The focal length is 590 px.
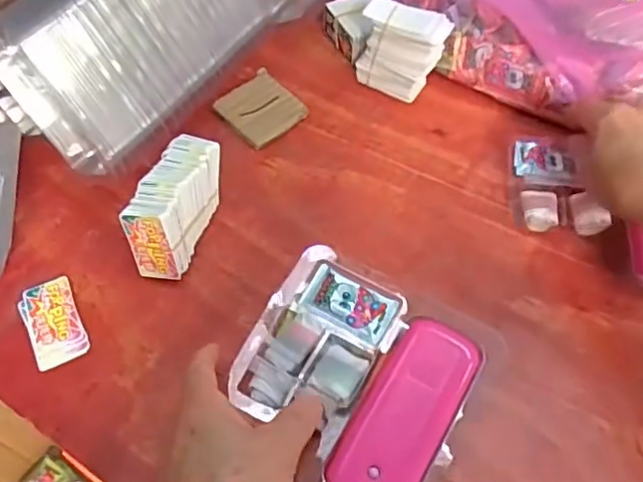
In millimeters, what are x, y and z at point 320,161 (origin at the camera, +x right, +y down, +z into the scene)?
(-1, -62, 467)

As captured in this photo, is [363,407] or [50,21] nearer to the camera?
[363,407]

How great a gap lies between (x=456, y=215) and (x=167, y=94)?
0.762 ft

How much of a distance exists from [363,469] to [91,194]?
28.7cm

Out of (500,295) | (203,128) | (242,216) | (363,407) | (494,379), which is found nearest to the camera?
(363,407)

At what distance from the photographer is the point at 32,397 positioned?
35.9cm

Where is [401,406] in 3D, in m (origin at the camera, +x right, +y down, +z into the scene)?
(0.043, 0.090, 0.323)

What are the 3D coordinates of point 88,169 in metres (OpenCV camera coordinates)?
(-0.176, -0.054, 0.446)

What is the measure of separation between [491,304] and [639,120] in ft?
0.46

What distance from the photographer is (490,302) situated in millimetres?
391

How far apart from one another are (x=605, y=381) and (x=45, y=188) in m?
0.41

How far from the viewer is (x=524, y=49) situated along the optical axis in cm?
46.8

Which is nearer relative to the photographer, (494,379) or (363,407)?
(363,407)

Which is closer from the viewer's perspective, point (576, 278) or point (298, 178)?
point (576, 278)

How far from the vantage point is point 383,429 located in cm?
31.8

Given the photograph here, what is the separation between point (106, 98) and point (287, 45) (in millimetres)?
194

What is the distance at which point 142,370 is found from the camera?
37.0cm

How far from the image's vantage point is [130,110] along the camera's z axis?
0.42 meters

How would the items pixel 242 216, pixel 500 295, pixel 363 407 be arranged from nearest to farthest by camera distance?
pixel 363 407 < pixel 500 295 < pixel 242 216

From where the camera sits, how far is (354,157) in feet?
1.54

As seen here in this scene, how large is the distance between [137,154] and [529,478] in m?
0.33

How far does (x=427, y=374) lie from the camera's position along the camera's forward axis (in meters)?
0.33

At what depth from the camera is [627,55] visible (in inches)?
16.96
